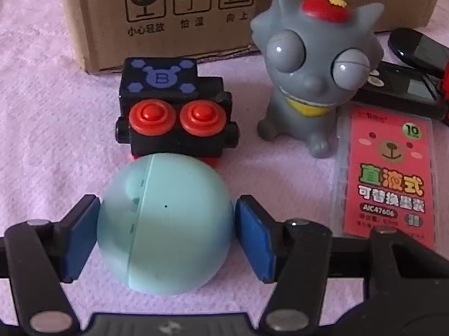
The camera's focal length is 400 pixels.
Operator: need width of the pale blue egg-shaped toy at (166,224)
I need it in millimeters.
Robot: Approximately 46 millimeters
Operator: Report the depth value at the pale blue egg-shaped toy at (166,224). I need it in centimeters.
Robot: Approximately 12.4 centimeters
